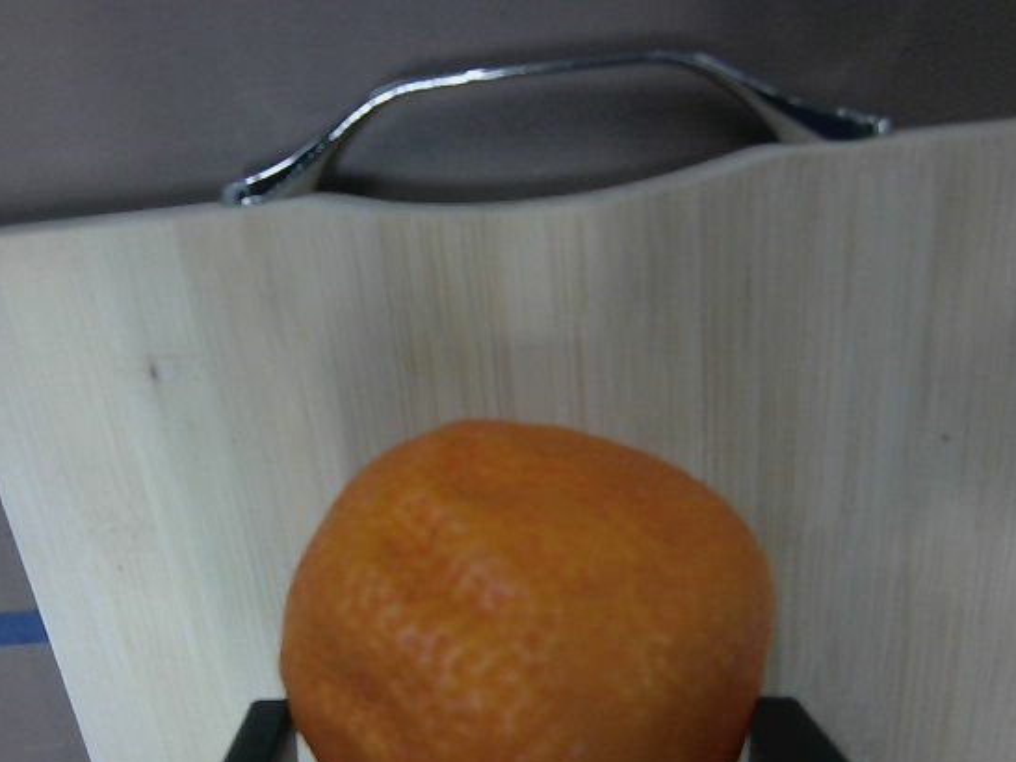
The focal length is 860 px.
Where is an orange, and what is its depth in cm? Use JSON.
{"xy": [528, 614], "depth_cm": 12.0}
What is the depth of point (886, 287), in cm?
15.7
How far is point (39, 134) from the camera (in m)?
0.174
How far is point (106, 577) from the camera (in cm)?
20.2
